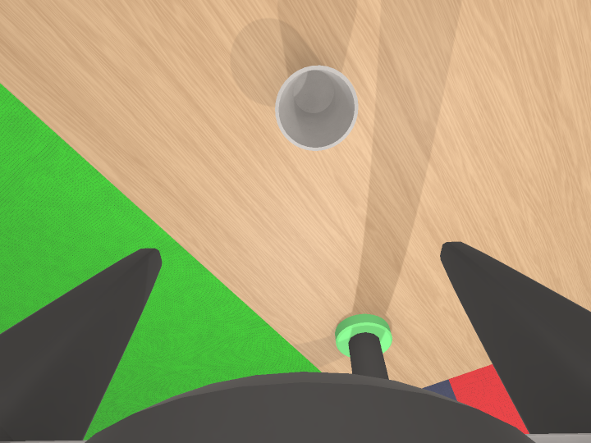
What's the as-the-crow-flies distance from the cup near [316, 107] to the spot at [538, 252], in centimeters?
approx. 36.2 centimeters
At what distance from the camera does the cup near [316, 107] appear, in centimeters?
approx. 34.3 centimeters
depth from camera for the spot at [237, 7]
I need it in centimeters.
approx. 30.0 centimeters
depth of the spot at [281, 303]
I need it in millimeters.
approx. 504 millimeters
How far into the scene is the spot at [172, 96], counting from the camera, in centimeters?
approx. 34.3 centimeters
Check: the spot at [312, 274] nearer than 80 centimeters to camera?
yes
